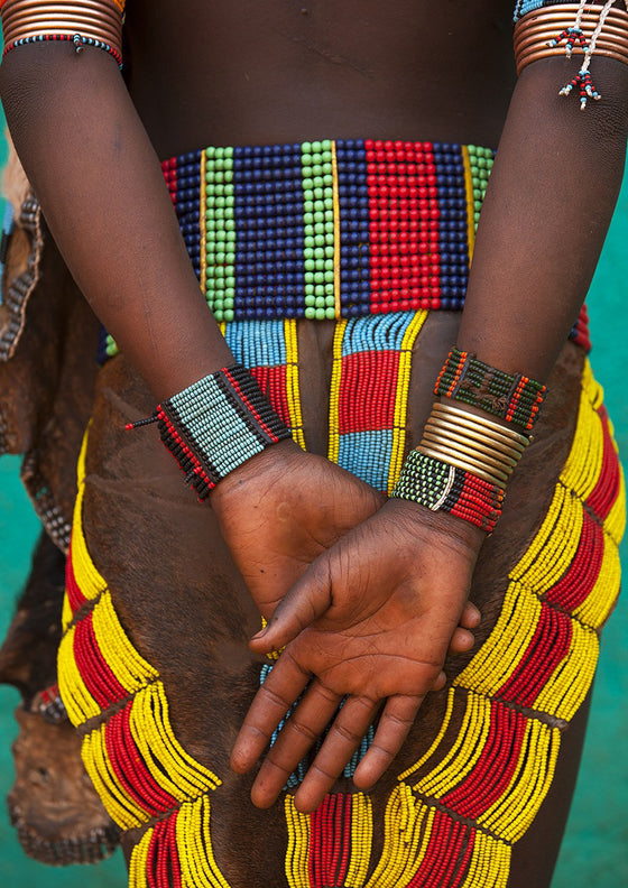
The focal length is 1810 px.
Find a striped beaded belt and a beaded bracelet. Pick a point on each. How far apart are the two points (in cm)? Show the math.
Striped beaded belt: pixel (331, 227), depth ~ 102.4 cm
Beaded bracelet: pixel (216, 426), depth ~ 95.6 cm
Offset across the image ~ 12.9 cm
Depth offset = 102.4 - 95.6 = 6.8 cm
Distance = sqrt(offset across the image**2 + depth offset**2) = sqrt(12.9**2 + 6.8**2) = 14.6 cm
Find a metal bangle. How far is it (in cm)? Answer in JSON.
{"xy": [473, 435], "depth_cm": 95.2}
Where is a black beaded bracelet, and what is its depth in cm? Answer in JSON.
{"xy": [490, 389], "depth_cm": 95.3}
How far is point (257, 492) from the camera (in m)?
0.94
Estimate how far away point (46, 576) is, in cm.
135.2
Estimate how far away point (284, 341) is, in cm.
102.0
